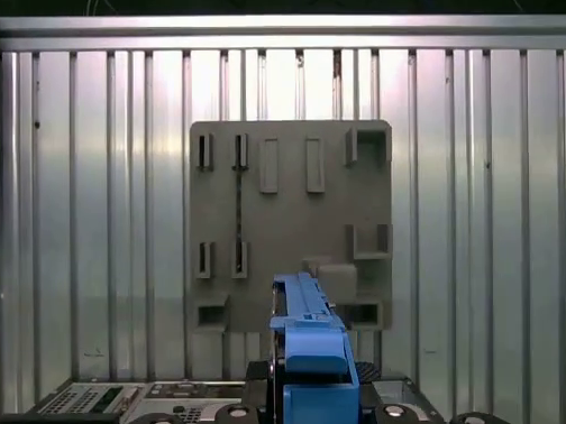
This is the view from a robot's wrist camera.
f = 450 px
Prompt: how far away is the disk near (x=307, y=324) from the camera in this shot
Response: It's about 14.3 cm away.

Prompt: What distance separates the grey fixture plate near (x=261, y=219) from the camera?
Response: Its depth is about 46.1 cm.

Prompt: Does the grey post near (x=335, y=275) appear deeper in the image than the ribbed metal table near (x=507, y=219)? Reply YES or NO.
Response: NO

